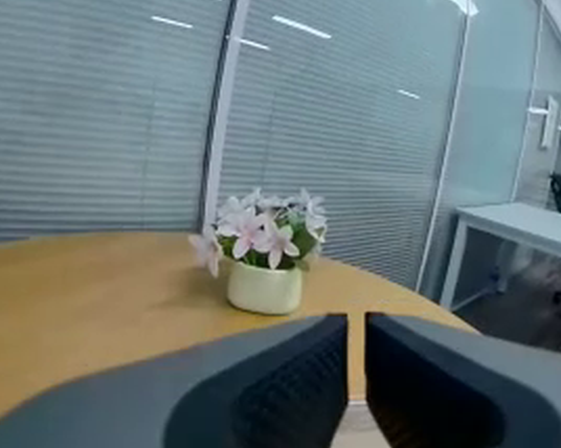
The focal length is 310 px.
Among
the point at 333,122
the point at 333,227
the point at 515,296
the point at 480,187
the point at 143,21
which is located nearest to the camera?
the point at 143,21

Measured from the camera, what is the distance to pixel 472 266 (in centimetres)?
182.5

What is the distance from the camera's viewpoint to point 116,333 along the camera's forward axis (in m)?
0.427

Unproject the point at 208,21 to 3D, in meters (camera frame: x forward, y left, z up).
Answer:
(0.706, 0.203, 0.493)

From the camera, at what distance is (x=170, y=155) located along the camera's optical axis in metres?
0.799

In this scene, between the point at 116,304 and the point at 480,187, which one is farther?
the point at 480,187

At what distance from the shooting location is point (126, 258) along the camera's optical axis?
63.6 centimetres

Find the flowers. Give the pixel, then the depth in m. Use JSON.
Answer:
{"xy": [260, 233], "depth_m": 0.478}

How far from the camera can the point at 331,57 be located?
0.891m

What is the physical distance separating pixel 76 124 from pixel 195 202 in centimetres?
35.0

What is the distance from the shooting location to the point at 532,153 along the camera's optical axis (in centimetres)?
194.0

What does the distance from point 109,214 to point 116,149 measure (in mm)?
158

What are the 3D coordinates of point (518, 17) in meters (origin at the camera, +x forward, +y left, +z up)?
(1.320, -1.426, 1.254)

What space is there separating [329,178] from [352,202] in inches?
5.89

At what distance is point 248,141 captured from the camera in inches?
34.59

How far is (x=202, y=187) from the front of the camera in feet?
2.845

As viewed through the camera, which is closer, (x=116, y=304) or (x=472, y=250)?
(x=116, y=304)

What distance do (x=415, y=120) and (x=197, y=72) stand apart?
2.857 ft
